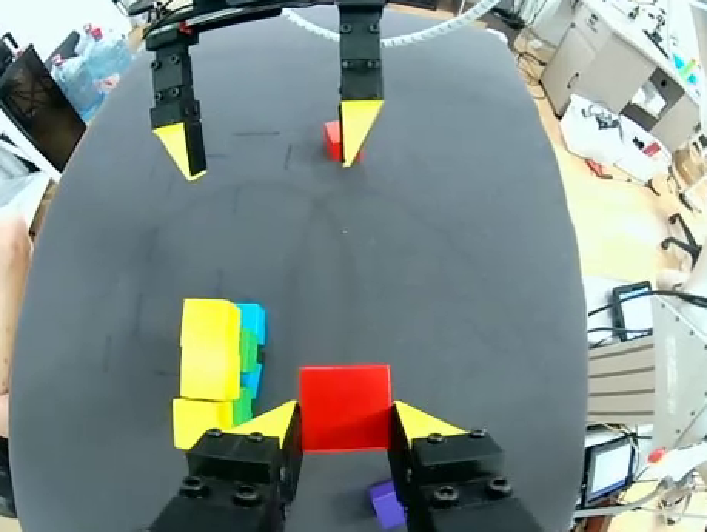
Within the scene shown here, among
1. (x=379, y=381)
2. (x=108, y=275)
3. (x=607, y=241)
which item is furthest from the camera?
(x=607, y=241)

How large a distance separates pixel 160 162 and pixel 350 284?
266 millimetres

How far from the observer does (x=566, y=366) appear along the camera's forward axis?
0.894 feet

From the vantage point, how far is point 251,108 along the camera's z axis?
355mm

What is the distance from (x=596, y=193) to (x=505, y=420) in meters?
1.703

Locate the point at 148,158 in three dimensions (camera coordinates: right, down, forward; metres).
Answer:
(-0.248, -0.136, 0.323)

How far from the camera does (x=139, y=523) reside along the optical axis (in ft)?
0.608

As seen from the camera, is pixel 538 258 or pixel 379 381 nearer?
pixel 379 381

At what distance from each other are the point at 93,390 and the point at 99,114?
1.351 feet

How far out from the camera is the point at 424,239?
0.307 m

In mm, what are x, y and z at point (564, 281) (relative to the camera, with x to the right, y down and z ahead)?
(234, 14, 305)

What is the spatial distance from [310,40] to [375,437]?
524 millimetres

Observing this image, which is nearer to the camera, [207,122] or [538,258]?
[538,258]

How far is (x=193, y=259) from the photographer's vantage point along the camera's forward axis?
0.284 metres

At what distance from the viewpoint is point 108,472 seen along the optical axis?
20.0cm

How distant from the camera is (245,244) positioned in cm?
29.3

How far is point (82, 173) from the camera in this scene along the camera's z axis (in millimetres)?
313

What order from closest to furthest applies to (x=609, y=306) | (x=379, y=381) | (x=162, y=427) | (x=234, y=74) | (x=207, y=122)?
(x=379, y=381) < (x=162, y=427) < (x=207, y=122) < (x=234, y=74) < (x=609, y=306)

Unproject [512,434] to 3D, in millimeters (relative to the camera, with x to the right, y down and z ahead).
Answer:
(150, 154, 247)

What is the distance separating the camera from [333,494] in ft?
0.727

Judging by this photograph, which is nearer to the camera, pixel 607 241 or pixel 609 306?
pixel 609 306

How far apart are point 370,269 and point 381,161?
0.408 ft

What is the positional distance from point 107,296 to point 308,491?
0.272 metres
